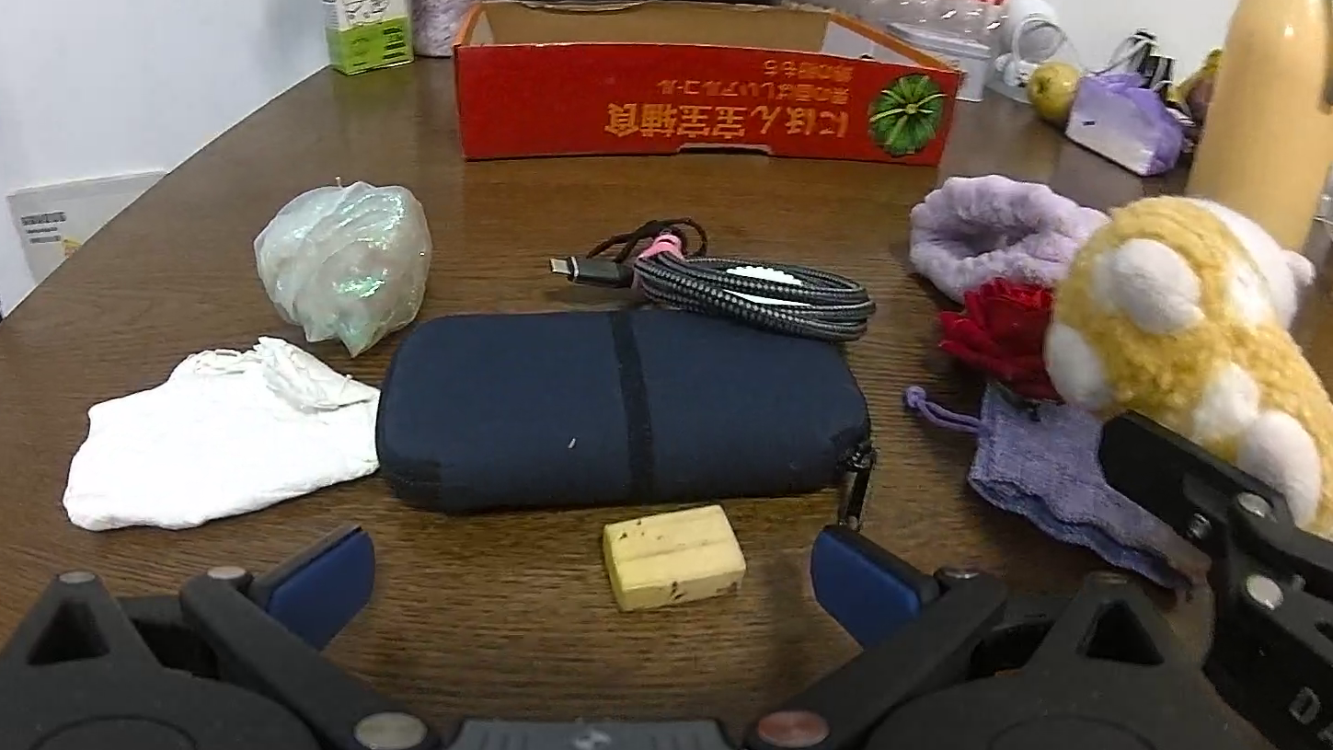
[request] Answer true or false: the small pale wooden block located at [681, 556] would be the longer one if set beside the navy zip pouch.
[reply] false
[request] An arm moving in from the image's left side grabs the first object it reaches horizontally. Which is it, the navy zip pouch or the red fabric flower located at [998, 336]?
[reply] the navy zip pouch
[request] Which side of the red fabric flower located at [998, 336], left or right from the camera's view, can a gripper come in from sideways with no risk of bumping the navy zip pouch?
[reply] right
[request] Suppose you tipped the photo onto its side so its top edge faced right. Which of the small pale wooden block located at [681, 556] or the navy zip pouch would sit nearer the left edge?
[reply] the small pale wooden block
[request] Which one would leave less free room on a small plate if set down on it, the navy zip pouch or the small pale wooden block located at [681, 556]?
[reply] the navy zip pouch
